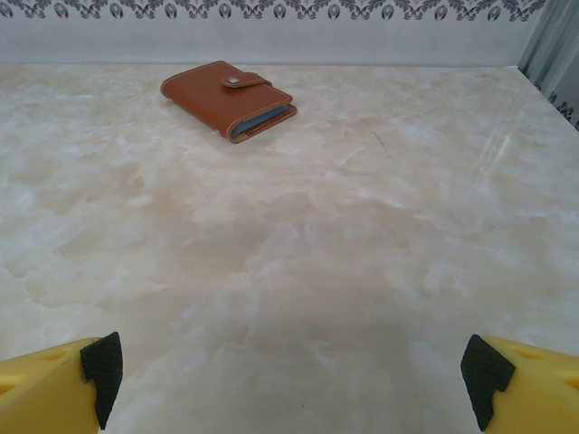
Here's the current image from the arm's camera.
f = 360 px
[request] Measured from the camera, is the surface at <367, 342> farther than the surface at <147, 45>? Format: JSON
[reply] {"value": false}
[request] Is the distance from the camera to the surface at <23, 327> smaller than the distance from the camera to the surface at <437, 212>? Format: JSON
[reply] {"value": true}
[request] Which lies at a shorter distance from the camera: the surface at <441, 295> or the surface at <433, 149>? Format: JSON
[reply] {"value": "surface at <441, 295>"}
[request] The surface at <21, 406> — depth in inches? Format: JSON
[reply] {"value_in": 2.4}
